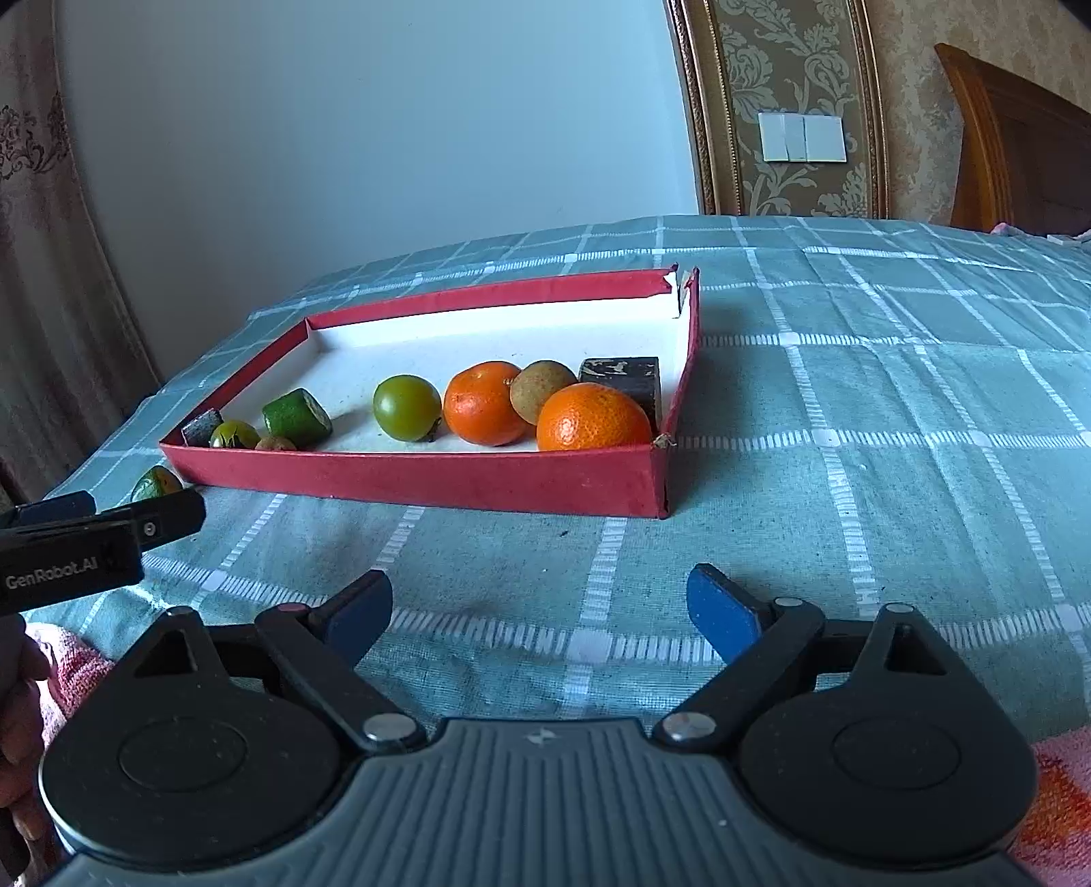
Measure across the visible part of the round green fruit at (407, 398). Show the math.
True span ≈ 3.5 cm
Endpoints: (407, 374), (407, 442)
Apparent span = 442 − 374 = 68 px
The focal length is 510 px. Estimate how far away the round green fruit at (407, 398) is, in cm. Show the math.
Depth = focal length × true span / apparent span = 510 × 3.5 / 68 = 26.2 cm
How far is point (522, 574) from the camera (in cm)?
18.1
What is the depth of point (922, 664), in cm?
6.4
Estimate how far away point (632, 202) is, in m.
0.82
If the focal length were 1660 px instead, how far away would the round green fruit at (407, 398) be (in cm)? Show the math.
Depth = focal length × true span / apparent span = 1660 × 3.5 / 68 = 85.4 cm
